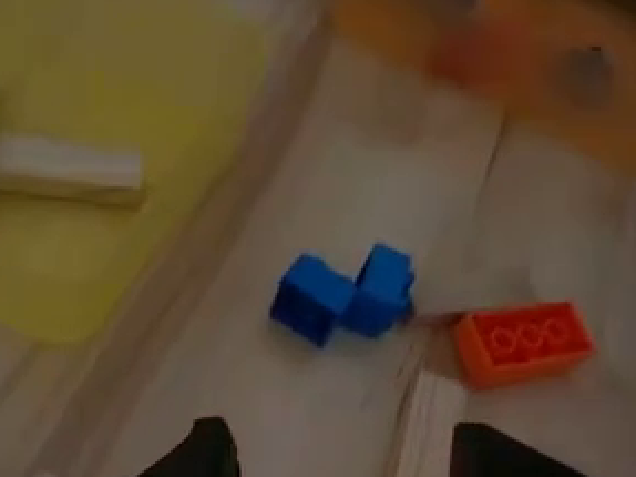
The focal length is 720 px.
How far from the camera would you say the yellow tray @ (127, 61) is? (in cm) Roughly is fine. That's 40 cm.
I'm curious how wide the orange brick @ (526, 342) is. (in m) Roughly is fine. 0.04 m
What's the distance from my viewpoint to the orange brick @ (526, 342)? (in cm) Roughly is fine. Its depth is about 35 cm.
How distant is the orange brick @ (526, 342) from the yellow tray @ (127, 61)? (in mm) Straight line: 266 mm.
